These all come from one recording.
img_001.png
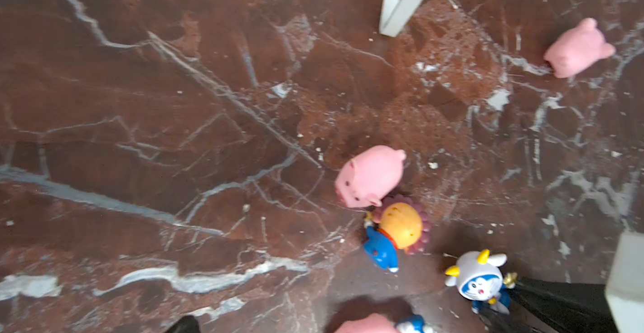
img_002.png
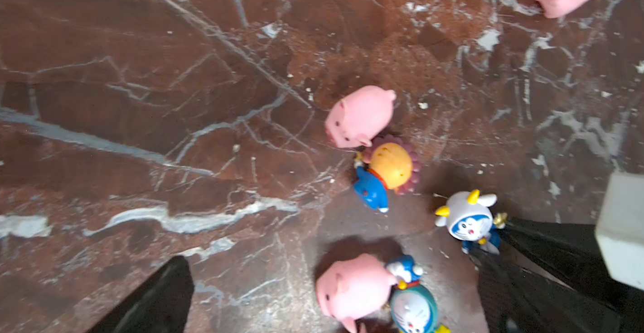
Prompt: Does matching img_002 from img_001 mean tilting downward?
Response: yes

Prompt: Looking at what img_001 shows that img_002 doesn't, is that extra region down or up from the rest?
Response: up

